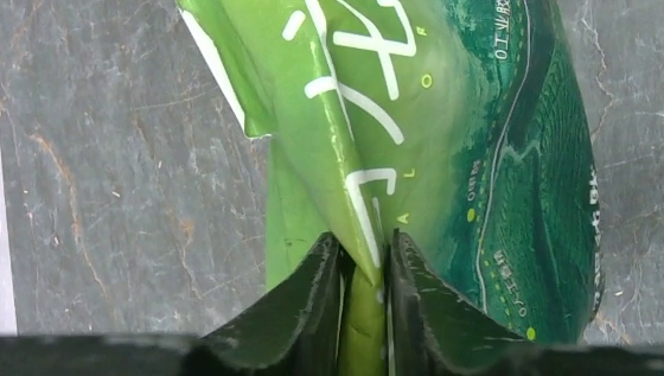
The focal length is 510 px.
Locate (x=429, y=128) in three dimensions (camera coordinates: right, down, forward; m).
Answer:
(0.030, -0.018, 0.152)

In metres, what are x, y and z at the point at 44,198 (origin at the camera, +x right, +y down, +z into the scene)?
(-0.289, 0.010, 0.540)

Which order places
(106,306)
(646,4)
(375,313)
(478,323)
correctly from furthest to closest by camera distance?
(106,306) > (646,4) > (375,313) > (478,323)

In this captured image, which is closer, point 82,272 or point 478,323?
point 478,323

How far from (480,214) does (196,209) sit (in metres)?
0.305

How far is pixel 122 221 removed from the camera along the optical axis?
0.482m

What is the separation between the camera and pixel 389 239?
0.139 metres

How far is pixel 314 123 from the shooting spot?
5.03 inches

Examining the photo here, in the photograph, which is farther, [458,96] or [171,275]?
[171,275]

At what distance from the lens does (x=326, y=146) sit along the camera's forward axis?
0.416ft

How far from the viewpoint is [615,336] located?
27.9cm

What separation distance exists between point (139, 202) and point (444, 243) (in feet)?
1.212

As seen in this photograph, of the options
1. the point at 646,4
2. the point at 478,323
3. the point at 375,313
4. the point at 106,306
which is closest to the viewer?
the point at 478,323

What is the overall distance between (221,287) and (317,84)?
33.2cm

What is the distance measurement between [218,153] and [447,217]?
0.937ft

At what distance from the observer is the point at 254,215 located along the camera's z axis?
403 millimetres

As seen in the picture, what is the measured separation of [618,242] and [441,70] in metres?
0.185

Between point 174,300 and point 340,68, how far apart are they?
0.377 m

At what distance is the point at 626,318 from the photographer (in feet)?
0.902

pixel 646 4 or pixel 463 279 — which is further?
pixel 646 4

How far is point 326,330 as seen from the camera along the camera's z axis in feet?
0.267

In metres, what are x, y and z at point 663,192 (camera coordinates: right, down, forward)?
(0.177, 0.003, 0.259)

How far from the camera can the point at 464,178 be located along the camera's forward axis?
167 millimetres
